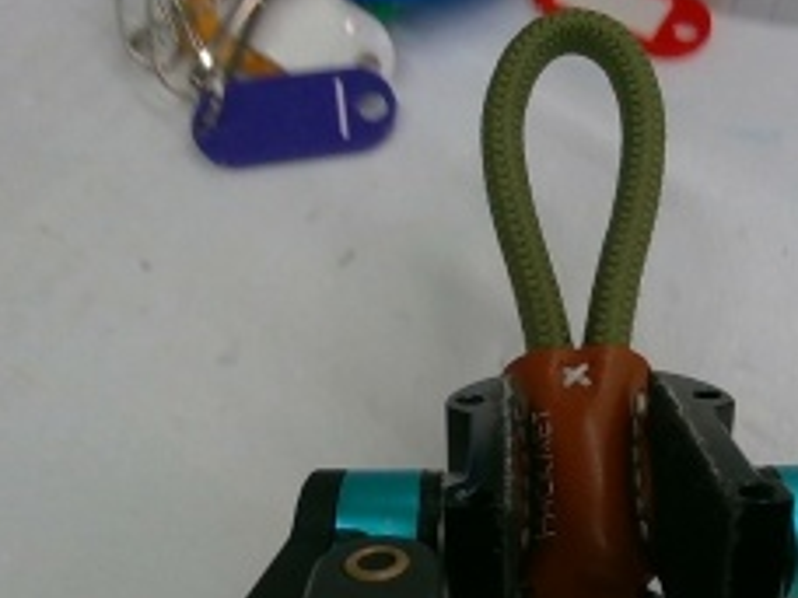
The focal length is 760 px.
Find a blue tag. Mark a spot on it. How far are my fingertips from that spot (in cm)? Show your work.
Where the fingertips would meet: at (563, 455), depth ≈ 11.2 cm
Blue tag: at (309, 113), depth ≈ 17.5 cm
Forward = object depth − fingertip depth = 17.5 − 11.2 = 6.3 cm
Right of the fingertips ≈ -5.4 cm
Down from the fingertips ≈ -7.5 cm
Distance = √(forward² + right² + down²) = √(6.3² + (-5.4)² + (-7.5)²) = 11.2 cm
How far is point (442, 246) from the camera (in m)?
0.17
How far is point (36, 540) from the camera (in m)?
0.14
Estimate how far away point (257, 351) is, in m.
0.16
